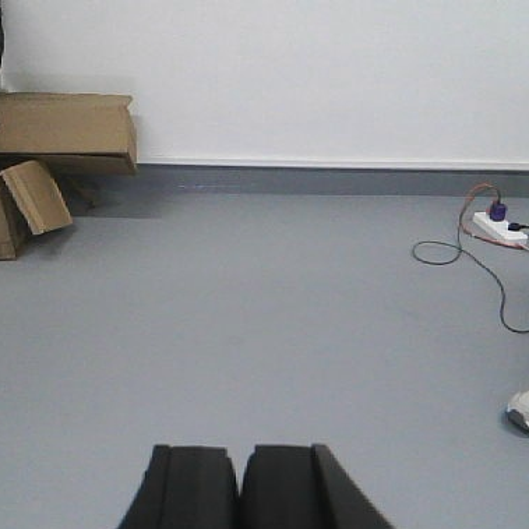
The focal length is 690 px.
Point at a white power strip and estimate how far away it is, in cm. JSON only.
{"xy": [496, 229], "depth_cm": 230.5}
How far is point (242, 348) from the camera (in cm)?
174.3
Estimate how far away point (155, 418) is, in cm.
151.3
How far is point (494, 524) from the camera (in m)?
1.288
